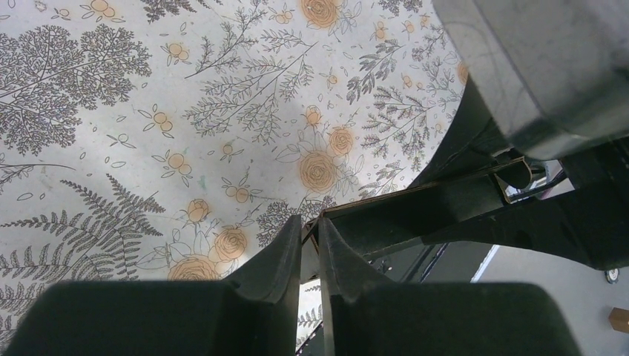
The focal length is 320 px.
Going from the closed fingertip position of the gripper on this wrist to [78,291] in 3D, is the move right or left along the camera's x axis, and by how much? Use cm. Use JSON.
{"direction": "left", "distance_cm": 2.3}

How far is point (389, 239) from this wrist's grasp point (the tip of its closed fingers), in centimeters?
5.0

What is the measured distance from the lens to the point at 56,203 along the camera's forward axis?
22.3 centimetres

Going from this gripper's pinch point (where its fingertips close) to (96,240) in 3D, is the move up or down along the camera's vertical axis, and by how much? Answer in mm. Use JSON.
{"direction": "down", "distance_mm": 25}

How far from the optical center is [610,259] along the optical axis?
8.0cm

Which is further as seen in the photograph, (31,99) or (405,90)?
(405,90)

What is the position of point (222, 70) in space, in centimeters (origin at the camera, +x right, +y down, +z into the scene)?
(-8.3, -9.9, 28.2)

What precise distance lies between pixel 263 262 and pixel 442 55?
1.313 feet

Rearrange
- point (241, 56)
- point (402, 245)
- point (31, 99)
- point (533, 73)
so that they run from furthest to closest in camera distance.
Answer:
point (241, 56) → point (31, 99) → point (402, 245) → point (533, 73)

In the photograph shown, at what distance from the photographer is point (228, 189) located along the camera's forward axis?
0.28 metres

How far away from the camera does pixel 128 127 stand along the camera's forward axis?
247 mm

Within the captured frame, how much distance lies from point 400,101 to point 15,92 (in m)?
0.34

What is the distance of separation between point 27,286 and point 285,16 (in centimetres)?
30.2

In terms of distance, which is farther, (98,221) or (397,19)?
(397,19)

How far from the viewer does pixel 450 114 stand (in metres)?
0.40

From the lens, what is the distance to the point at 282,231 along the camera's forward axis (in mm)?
119

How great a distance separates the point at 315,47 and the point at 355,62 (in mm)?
48

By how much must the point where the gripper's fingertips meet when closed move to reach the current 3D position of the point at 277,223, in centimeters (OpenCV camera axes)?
(-3.3, 2.0, 14.2)

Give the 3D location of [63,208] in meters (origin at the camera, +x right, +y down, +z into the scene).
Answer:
(-0.181, 0.020, 0.225)

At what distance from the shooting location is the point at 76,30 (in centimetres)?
23.7

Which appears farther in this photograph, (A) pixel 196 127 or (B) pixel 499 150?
(A) pixel 196 127

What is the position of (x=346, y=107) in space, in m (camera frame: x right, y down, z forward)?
(0.031, -0.077, 0.333)

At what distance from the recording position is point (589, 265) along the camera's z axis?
8.5cm

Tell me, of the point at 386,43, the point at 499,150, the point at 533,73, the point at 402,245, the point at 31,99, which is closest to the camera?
the point at 533,73

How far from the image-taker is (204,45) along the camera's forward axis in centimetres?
27.6

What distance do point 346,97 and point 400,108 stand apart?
0.07 m

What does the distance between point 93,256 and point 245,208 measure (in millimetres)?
117
